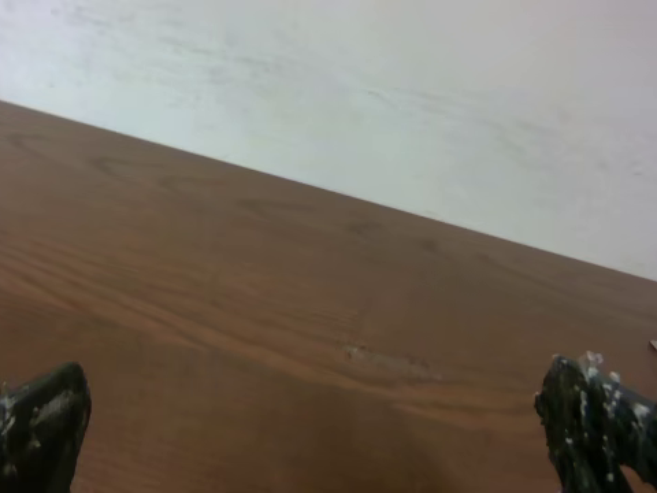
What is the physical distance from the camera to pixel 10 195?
0.433m

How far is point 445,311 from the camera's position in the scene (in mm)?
440

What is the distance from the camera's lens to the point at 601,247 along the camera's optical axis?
0.616 meters

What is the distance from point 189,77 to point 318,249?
30.4 cm

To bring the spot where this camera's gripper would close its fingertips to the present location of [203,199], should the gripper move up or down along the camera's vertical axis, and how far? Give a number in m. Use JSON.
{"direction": "up", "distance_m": 0.090}

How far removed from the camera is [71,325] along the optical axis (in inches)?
12.35

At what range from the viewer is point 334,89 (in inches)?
22.23

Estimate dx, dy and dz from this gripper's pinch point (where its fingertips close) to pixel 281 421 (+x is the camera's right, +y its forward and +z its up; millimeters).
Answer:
(-27, 195, -80)

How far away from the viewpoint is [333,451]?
28.1cm

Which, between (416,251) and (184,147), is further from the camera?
(184,147)

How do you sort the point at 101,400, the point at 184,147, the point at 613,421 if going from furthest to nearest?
1. the point at 184,147
2. the point at 101,400
3. the point at 613,421

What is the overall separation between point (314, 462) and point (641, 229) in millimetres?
553

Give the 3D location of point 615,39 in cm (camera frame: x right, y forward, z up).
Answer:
(31.7, 50.0, 23.0)

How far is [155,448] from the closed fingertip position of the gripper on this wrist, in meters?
0.203

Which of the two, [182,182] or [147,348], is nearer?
[147,348]

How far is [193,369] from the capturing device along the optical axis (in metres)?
0.309

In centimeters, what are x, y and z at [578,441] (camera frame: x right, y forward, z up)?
(4.7, 8.5, -3.7)

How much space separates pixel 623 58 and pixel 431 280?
1.088 ft

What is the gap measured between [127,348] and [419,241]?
1.189 ft

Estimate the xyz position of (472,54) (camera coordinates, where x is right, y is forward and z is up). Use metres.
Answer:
(0.169, 0.525, 0.226)

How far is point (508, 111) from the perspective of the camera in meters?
0.550

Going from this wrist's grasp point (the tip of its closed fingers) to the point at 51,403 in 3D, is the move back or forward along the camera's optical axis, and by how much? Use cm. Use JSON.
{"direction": "back", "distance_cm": 1.7}

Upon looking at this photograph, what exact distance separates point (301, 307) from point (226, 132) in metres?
0.326

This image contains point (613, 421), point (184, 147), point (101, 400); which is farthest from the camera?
point (184, 147)

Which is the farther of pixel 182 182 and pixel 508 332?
pixel 182 182

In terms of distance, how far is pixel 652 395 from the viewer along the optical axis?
407 mm

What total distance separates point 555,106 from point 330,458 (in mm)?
482
